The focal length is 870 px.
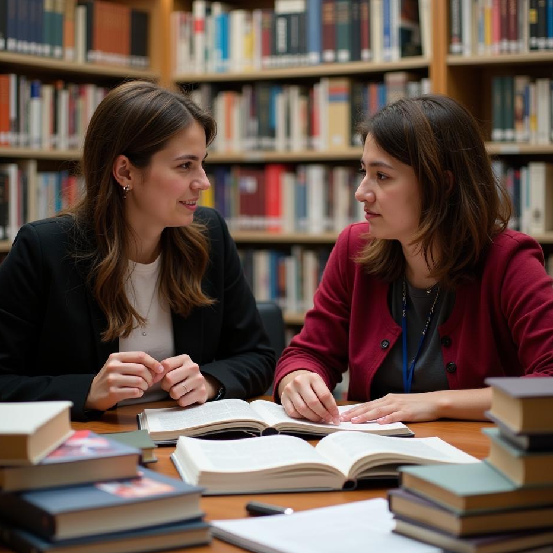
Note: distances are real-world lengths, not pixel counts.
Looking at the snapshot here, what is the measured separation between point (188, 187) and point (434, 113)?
59 centimetres

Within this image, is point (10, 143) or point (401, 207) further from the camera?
point (10, 143)

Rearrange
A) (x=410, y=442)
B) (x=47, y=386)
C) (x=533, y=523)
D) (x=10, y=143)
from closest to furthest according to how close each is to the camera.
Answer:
(x=533, y=523)
(x=410, y=442)
(x=47, y=386)
(x=10, y=143)

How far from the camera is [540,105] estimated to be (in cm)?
342

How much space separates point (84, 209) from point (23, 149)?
5.54ft

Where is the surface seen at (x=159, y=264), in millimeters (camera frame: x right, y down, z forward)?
(-286, -30, 2114)

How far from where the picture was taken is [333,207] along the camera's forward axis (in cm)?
387

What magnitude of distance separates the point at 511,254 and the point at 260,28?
2.38 m

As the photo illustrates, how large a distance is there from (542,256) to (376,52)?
6.52 ft

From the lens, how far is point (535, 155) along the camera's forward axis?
3655 mm

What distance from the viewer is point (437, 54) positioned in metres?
3.51

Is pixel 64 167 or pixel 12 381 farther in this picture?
pixel 64 167

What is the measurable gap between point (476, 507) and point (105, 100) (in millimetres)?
1391

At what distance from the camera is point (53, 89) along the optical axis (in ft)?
12.4

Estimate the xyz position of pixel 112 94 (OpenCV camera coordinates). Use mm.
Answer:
(-384, -426, 2030)

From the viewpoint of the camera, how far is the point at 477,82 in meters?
3.75

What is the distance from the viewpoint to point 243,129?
13.2 ft

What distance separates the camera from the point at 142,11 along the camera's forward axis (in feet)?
13.4

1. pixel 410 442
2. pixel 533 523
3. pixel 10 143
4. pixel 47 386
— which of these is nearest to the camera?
pixel 533 523

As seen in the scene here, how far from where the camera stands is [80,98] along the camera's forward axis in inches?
153

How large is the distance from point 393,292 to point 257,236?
76.1 inches

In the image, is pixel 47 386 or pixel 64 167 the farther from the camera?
pixel 64 167

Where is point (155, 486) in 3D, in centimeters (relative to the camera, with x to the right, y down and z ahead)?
(-15, 26, 107)
